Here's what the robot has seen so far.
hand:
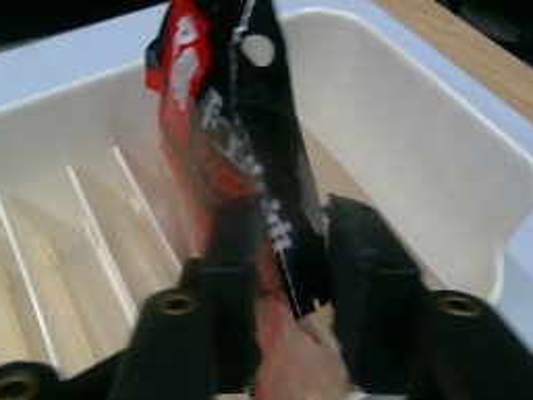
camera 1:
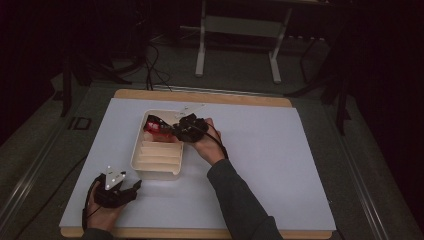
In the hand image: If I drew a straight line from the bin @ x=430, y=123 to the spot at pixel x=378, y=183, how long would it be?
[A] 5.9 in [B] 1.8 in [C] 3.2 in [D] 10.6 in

B

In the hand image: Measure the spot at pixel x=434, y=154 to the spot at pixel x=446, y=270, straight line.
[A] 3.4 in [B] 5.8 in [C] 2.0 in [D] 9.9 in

C

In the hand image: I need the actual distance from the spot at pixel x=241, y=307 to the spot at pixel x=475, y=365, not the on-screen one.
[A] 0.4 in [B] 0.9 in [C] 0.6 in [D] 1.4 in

D

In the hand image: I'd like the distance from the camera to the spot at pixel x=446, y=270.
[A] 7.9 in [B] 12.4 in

A

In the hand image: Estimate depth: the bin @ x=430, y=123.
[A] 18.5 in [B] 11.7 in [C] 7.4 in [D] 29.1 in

C

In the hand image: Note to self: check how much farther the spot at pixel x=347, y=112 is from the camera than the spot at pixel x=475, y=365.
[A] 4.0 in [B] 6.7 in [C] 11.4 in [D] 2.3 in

B

